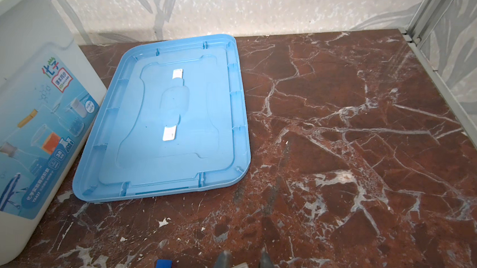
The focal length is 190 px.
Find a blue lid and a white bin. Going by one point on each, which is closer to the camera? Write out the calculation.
Blue lid: at (168, 140), depth ≈ 29.4 cm
White bin: at (37, 75), depth ≈ 23.3 cm
Compare the depths: 23.3 < 29.4
Closer to the camera: white bin
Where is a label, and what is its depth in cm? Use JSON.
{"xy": [33, 135], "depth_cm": 23.2}
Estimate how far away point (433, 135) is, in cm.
26.7
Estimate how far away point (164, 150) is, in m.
0.29
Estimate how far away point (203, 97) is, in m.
0.34
